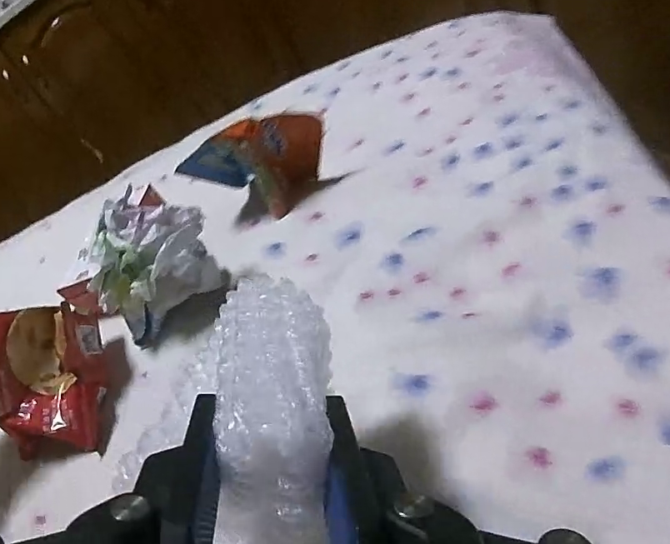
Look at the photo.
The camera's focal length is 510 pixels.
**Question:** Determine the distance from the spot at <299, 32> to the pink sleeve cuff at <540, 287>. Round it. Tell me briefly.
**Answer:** This photo doesn't show any pink sleeve cuff.

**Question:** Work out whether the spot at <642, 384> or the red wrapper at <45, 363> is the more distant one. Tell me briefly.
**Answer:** That's the red wrapper at <45, 363>.

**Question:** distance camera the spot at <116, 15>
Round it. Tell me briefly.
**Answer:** Roughly 119 centimetres.

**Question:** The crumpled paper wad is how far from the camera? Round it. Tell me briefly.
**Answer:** Around 23 centimetres.

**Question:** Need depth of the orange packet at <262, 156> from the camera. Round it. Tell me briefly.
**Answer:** Approximately 27 centimetres.

